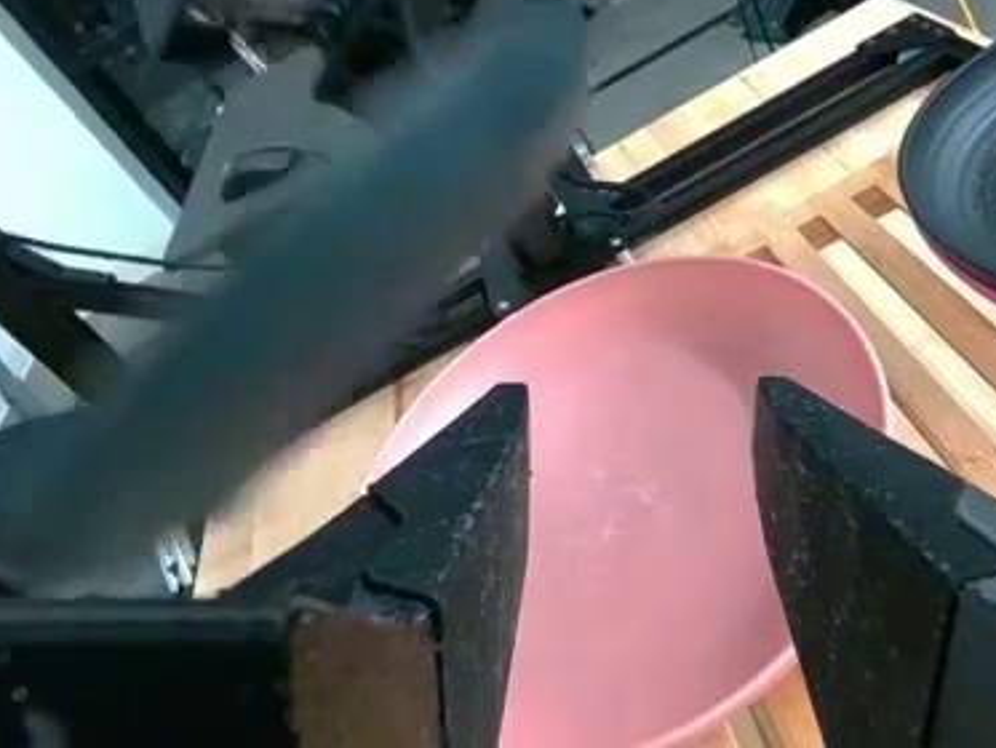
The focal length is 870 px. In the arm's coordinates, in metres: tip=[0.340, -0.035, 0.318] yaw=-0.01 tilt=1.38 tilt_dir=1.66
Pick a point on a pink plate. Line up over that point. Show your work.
Pink plate: at (623, 487)
Where the gripper would land: below the image
Gap right in the image ~ -0.064 m
Gap up in the image ~ 0.142 m
Image right, in the arm's axes = (cos(yaw), sin(yaw)) = (cos(-0.01), sin(-0.01)) = (1.000, -0.010)
Image up, in the arm's axes = (-sin(yaw), cos(yaw)) = (0.010, 1.000)
Move = gap right * image right + gap up * image up = -0.064 * (1.000, -0.010) + 0.142 * (0.010, 1.000) = (-0.063, 0.143) m
New position = tip + move = (0.340, -0.035) + (-0.063, 0.143) = (0.277, 0.108) m
Distance to move = sqrt((-0.063)**2 + 0.143**2) = 0.156 m
Already lined up (within 0.02 m)? 0.156 >= 0.02, so no
